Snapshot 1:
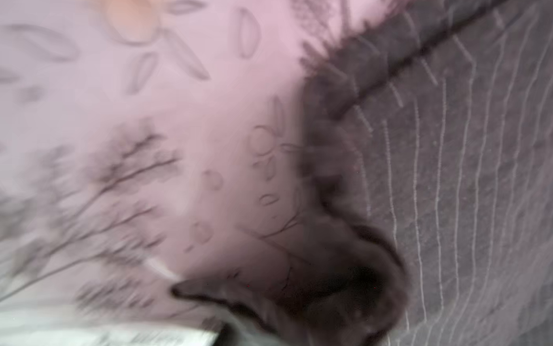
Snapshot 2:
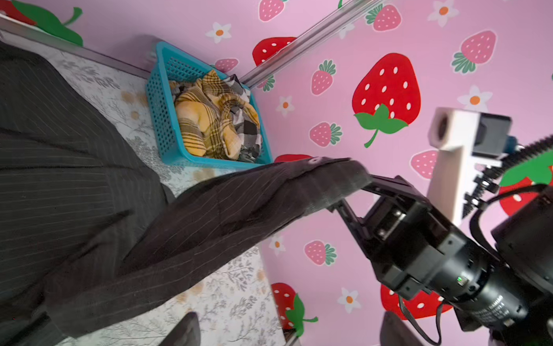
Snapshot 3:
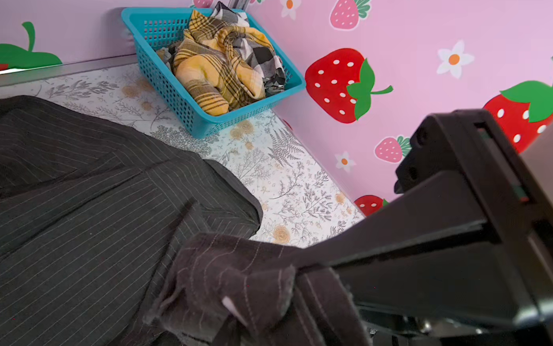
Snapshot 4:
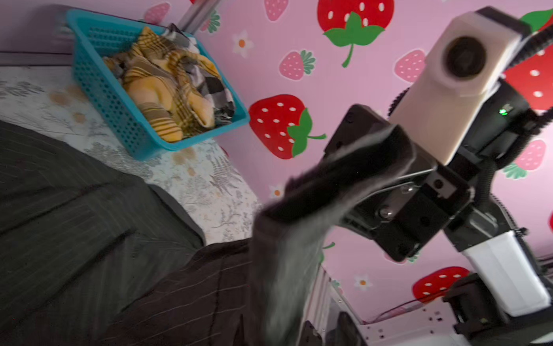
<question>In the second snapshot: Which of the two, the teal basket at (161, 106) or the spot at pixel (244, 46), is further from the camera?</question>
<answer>the spot at pixel (244, 46)</answer>
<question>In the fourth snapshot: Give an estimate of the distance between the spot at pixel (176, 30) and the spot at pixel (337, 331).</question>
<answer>about 27.5 inches</answer>
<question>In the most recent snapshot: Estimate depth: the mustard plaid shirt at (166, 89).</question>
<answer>about 20.2 inches</answer>
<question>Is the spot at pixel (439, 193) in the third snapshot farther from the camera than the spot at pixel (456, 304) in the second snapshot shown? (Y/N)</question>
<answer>N</answer>
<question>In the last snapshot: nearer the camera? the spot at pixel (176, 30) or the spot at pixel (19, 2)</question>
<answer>the spot at pixel (19, 2)</answer>
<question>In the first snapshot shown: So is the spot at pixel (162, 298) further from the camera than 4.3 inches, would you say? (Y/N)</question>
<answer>N</answer>
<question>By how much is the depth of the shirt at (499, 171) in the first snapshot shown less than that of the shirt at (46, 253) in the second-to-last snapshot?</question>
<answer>9.7 inches</answer>
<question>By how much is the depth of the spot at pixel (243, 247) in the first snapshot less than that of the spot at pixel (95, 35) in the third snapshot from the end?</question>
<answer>18.6 inches</answer>
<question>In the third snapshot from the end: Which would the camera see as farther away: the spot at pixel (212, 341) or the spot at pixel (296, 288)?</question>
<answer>the spot at pixel (296, 288)</answer>
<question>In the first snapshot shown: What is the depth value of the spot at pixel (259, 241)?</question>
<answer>about 3.4 inches</answer>
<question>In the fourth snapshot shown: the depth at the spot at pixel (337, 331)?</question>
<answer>about 3.4 inches</answer>
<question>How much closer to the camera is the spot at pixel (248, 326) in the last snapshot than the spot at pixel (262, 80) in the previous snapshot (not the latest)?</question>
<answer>20.7 inches</answer>
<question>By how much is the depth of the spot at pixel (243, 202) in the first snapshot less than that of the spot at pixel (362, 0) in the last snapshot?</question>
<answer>19.9 inches</answer>
